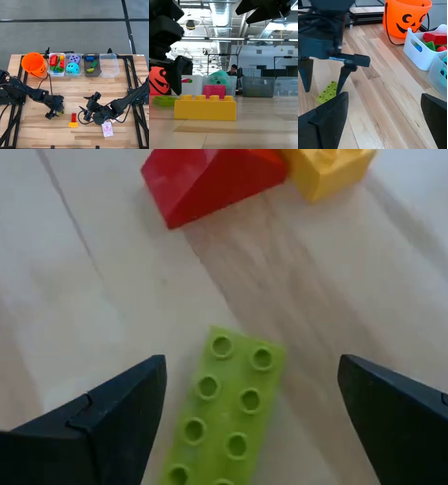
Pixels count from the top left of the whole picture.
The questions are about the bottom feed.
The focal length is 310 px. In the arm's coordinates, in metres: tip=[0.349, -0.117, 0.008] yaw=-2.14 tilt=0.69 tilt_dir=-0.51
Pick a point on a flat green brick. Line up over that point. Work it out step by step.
Flat green brick: at (227, 408)
Where the gripper would land: (257, 373)
Error right in the picture ~ -0.011 m
Error up in the picture ~ -0.013 m
Picture right, in the arm's axes = (cos(yaw), sin(yaw)) = (cos(-2.14), sin(-2.14)) = (-0.539, -0.842)
Picture up, in the arm's axes = (-sin(yaw), cos(yaw)) = (0.842, -0.539)
Move = error right * picture right + error up * picture up = -0.011 * (-0.539, -0.842) + (-0.013) * (0.842, -0.539) = (-0.005, 0.016) m
Target = tip + move = (0.349, -0.117) + (-0.005, 0.016) = (0.344, -0.101) m
Length of the move = sqrt((-0.005)**2 + 0.016**2) = 0.017 m
Already lined up (within 0.02 m)? 0.017 < 0.02, so yes
